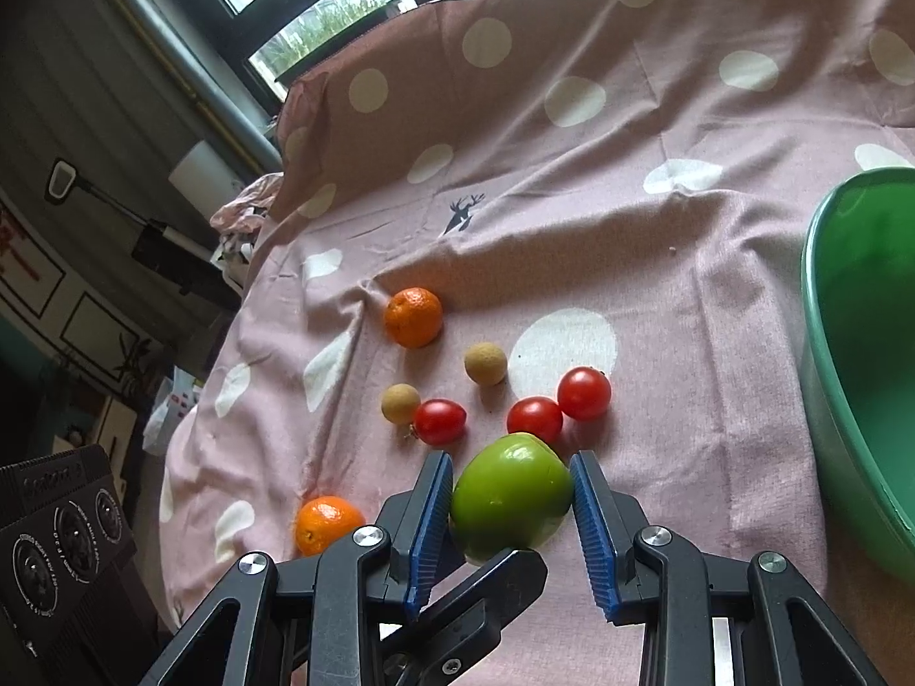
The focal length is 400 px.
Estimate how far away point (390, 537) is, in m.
0.080
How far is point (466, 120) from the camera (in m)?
0.440
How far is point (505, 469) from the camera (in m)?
0.104
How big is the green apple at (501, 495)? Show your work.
Real span ≈ 3.1 cm
Edges: (470, 461), (544, 541)
Span in the image = sqrt((544 - 470)^2 + (541 - 461)^2) = 109 px
